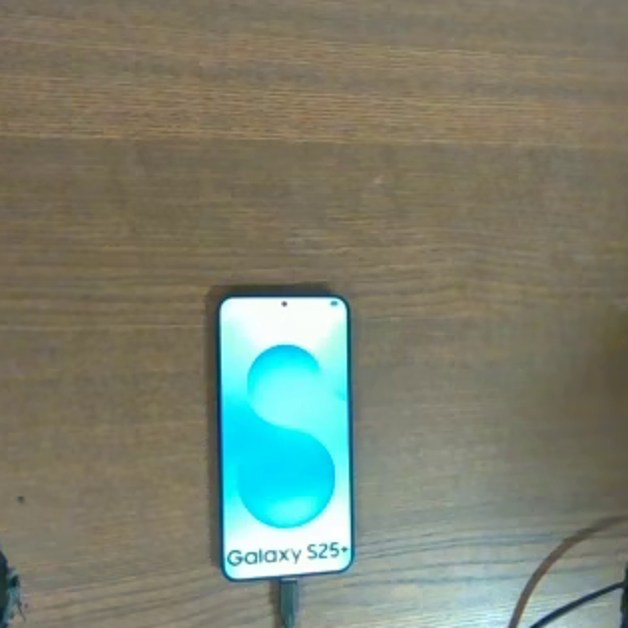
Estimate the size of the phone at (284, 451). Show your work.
Physical size ≈ 15.6 cm
Opposite edges: (282, 295), (287, 574)
Size in pixels = √((287 - 282)² + (574 - 295)²) = 279 px
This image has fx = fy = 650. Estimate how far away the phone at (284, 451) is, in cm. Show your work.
Depth = focal length × physical size / size in pixels = 650 × 15.6 / 279 = 36.3 cm
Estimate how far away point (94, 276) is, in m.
0.351
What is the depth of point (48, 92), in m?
0.347
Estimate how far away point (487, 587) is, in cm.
39.9
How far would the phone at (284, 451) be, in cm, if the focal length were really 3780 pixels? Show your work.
Depth = focal length × physical size / size in pixels = 3780 × 15.6 / 279 = 211.4 cm
